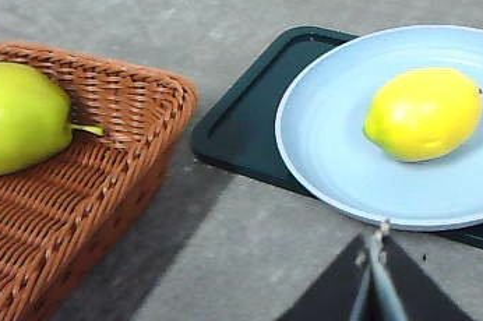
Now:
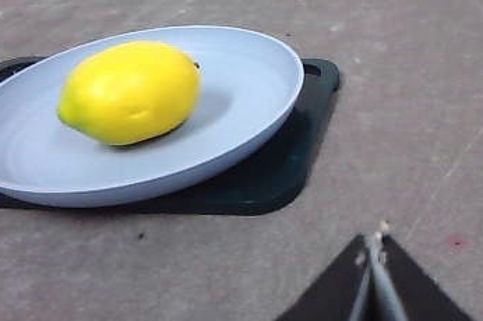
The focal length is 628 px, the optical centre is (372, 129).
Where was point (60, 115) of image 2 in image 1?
[366, 132]
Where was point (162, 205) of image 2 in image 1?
[442, 231]
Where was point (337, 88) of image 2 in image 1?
out of view
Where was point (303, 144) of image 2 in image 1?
out of view
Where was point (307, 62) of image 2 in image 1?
out of view
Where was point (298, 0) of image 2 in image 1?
out of view
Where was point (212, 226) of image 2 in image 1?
out of view
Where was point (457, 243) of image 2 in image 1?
out of view
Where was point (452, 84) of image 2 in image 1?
out of view
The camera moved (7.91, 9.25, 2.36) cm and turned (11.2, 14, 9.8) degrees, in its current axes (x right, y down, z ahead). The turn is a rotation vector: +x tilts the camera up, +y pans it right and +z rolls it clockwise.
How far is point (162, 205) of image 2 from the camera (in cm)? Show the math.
Match in image 1: (442, 231)
Lens distortion: small
Without the rotation = (442, 231) rotated by (-11.2, -14, -9.8) degrees = (316, 362)
Parallax in y = 362 − 205 = 157 px
Pixels from centre = 362 − 129 = 233 px
Depth = (focal length × move down − pixels from centre × move ahead) / parallax = (628 × 9.25 − 233 × 2.36) / 157 = (5809 − 549.88) / 157 = 5259.12 / 157 = 33.5 cm
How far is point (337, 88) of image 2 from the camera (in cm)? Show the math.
Match in image 1: out of view, so can't triangulate
Depth ≈ 43.5 cm
